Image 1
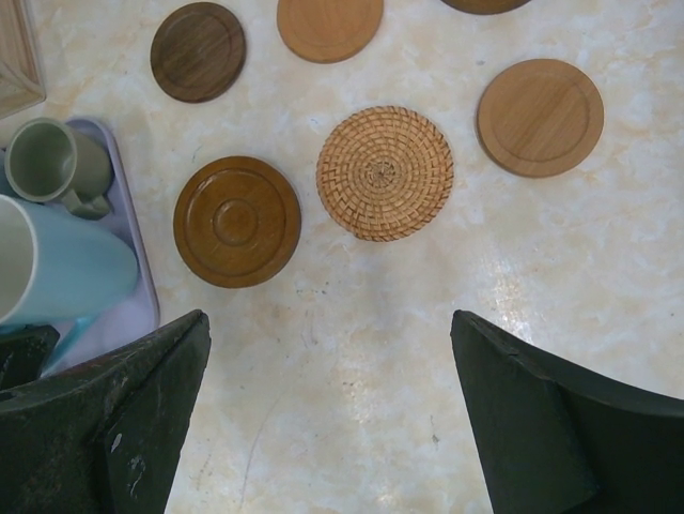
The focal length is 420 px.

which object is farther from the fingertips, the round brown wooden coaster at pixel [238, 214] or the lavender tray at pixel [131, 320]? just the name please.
lavender tray
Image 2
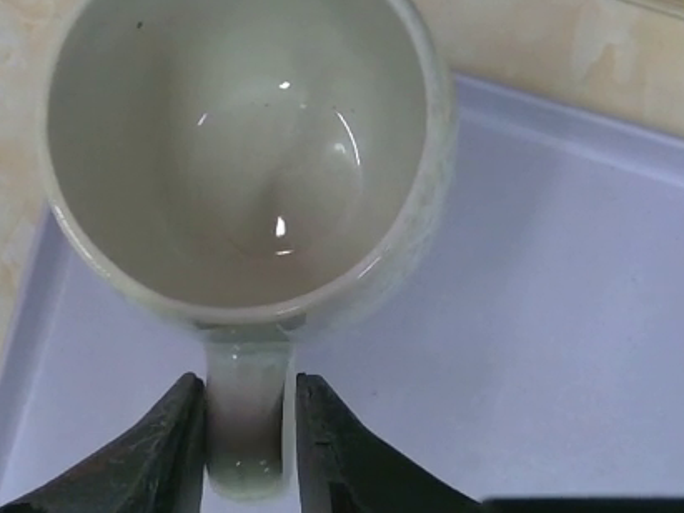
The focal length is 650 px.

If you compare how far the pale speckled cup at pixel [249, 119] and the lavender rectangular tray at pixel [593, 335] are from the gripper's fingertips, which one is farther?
lavender rectangular tray
